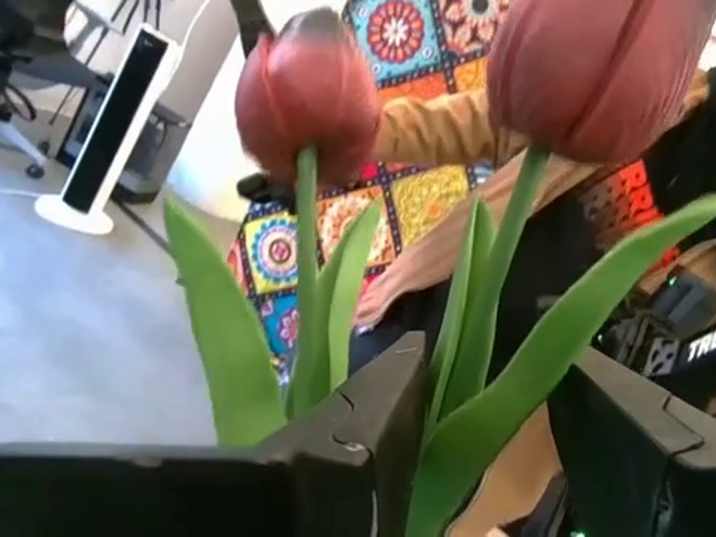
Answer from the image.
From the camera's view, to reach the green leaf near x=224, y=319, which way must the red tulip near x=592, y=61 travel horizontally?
left

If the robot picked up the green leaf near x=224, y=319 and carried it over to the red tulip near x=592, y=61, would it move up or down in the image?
up

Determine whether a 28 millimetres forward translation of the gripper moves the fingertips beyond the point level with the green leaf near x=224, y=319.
yes

